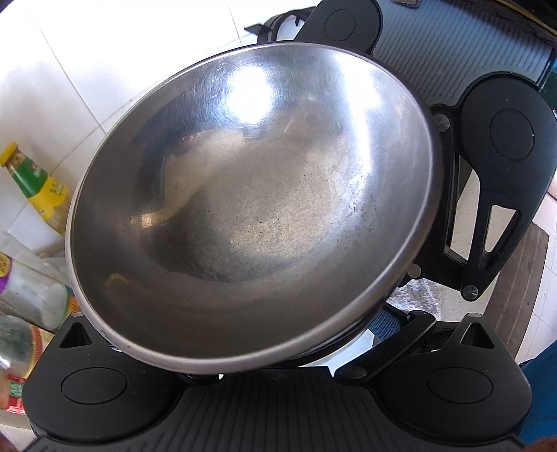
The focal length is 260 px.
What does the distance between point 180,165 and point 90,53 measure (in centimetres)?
42.7

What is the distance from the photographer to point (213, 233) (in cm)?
10.9

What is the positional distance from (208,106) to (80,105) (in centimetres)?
41.5

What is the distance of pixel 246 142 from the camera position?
0.387 ft

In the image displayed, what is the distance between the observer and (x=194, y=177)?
117 mm

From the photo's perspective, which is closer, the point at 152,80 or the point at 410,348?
the point at 410,348

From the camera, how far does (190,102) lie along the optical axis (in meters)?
0.115

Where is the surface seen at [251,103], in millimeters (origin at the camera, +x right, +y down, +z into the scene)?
(-13, -64, 116)

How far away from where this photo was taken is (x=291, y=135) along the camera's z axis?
113 millimetres

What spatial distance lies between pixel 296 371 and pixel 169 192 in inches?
3.72

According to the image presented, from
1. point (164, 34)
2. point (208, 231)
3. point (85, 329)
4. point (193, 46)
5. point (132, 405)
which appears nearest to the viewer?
point (132, 405)

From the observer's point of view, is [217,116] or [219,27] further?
[219,27]

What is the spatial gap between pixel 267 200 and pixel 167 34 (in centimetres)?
49.1

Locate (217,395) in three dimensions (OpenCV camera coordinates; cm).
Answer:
(-1.5, 3.9, 5.2)

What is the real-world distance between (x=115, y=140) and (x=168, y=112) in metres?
0.031

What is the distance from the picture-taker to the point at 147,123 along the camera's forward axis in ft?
0.359

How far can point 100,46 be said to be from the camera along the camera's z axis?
28.1cm

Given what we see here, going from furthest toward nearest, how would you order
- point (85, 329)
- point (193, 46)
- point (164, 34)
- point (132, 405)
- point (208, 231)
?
point (193, 46)
point (164, 34)
point (208, 231)
point (85, 329)
point (132, 405)

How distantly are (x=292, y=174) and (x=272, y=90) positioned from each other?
44 mm

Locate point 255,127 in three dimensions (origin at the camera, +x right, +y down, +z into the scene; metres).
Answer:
(-0.011, -0.051, 0.118)

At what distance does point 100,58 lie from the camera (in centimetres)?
29.7

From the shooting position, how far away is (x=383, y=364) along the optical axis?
6.3 centimetres
